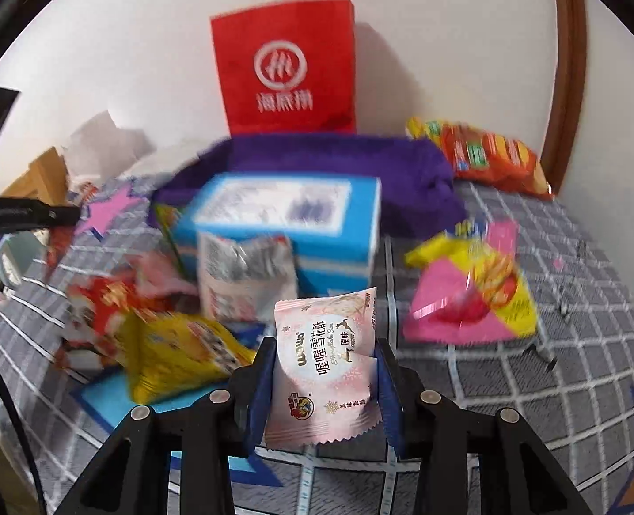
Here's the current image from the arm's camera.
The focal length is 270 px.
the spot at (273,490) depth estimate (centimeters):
10.0
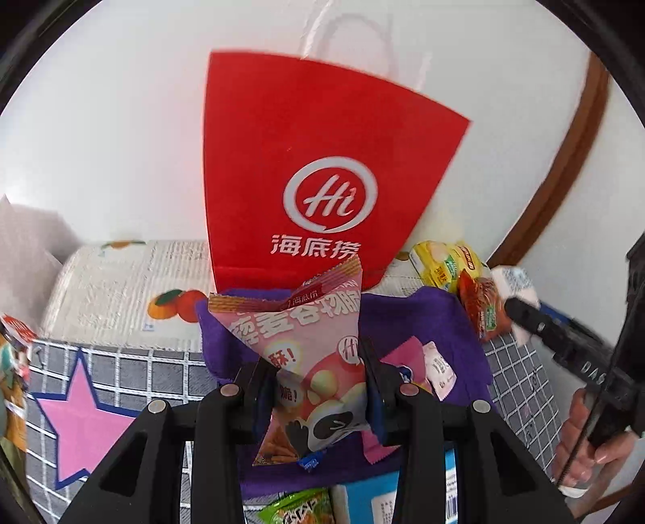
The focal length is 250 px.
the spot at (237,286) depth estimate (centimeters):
29.3
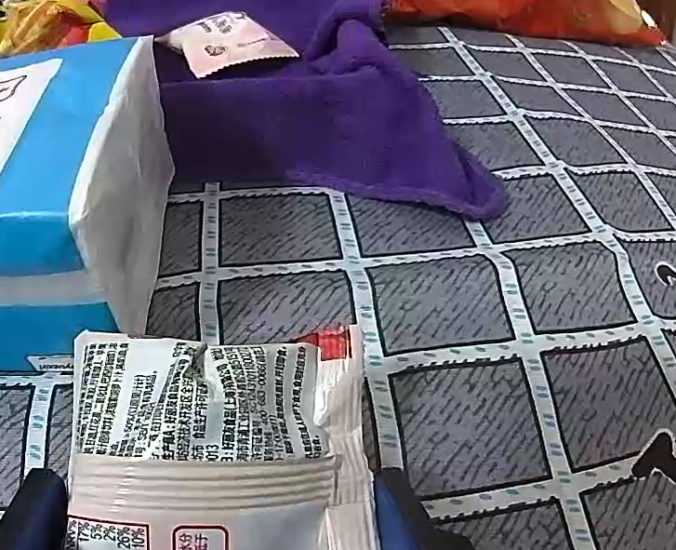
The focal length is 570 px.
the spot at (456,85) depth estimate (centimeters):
25.6
